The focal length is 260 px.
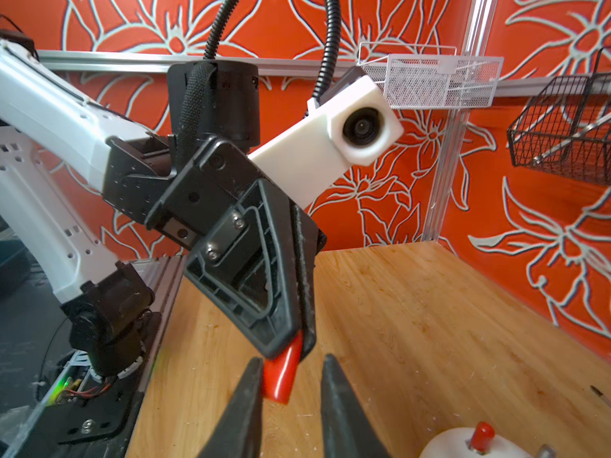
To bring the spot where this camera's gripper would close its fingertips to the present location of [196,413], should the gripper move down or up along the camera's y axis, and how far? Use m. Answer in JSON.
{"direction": "down", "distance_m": 0.179}

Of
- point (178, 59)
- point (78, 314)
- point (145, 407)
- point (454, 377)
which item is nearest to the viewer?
point (78, 314)

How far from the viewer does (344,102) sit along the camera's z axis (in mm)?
156

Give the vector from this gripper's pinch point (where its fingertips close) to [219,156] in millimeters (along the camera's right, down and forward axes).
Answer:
(-45, -87, 45)

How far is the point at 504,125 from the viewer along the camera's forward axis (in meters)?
0.606

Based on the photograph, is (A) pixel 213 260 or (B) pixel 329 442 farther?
(A) pixel 213 260

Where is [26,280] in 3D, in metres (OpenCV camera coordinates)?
(-0.634, 0.110, 0.552)

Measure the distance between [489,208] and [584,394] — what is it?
37.8cm

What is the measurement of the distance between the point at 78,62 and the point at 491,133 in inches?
35.60

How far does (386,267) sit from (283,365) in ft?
2.011

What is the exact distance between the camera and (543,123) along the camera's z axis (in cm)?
50.9

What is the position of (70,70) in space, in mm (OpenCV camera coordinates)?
(-464, -292, 476)

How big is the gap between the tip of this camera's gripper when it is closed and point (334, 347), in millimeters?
375

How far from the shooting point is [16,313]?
0.471 m

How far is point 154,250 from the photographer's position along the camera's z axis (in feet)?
2.172

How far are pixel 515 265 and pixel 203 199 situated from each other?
2.317 ft

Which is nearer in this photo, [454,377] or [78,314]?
[78,314]

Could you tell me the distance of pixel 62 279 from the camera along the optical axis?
0.295 metres

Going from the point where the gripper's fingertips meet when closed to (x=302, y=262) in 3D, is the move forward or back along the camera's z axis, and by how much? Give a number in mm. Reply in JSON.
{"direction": "forward", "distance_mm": 36}

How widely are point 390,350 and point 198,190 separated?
41.5cm

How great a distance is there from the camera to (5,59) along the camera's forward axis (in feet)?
0.718

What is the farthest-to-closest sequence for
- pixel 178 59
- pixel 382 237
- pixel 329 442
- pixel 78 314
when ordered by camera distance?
1. pixel 382 237
2. pixel 178 59
3. pixel 78 314
4. pixel 329 442

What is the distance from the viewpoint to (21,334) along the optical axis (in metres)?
0.430

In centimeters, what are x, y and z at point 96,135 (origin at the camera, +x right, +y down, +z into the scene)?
(-18.2, -7.6, 21.2)

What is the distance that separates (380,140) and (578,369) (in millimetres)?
528

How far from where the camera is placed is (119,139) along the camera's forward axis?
0.209 metres

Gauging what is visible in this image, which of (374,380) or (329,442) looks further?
(374,380)
